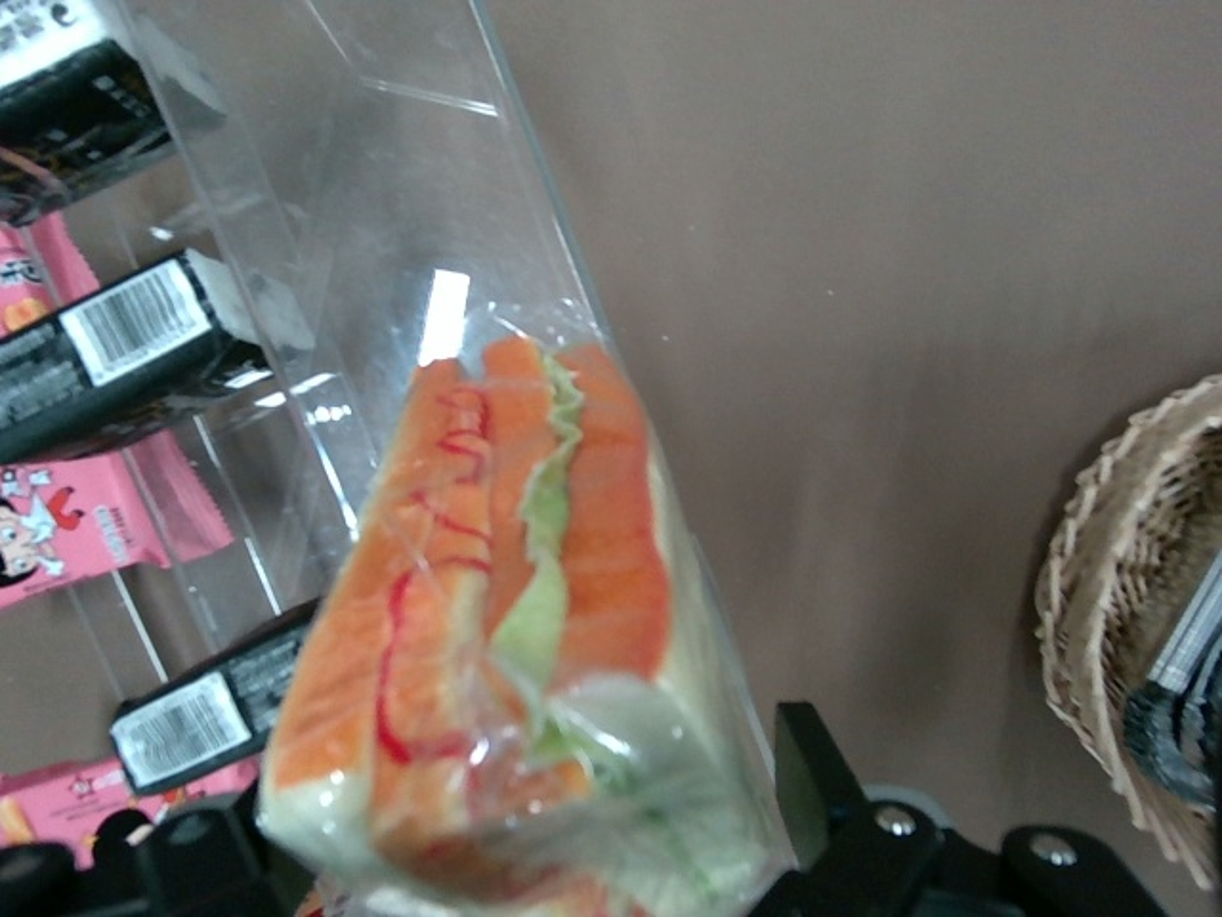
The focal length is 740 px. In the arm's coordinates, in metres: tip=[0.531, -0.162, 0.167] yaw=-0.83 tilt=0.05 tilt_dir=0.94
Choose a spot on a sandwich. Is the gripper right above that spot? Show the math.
Sandwich: pixel (518, 610)
Spot straight below the gripper: (604, 545)
Offset right in the picture ≈ -0.001 m
Offset up in the picture ≈ 0.040 m, after correcting for the viewing angle (in raw pixels, the point is below the landing spot)
Picture right, in the arm's axes = (cos(yaw), sin(yaw)) = (cos(-0.83), sin(-0.83)) = (0.675, -0.738)
Picture up, in the arm's axes = (-sin(yaw), cos(yaw)) = (0.738, 0.675)
Move = offset right * picture right + offset up * picture up = -0.001 * (0.675, -0.738) + 0.040 * (0.738, 0.675) = (0.029, 0.028) m
Target = tip + move = (0.531, -0.162) + (0.029, 0.028) = (0.560, -0.134) m
Distance to move = sqrt(0.029^2 + 0.028^2) = 0.040 m
Lined up (within 0.02 m)? 0.040 >= 0.02, so no
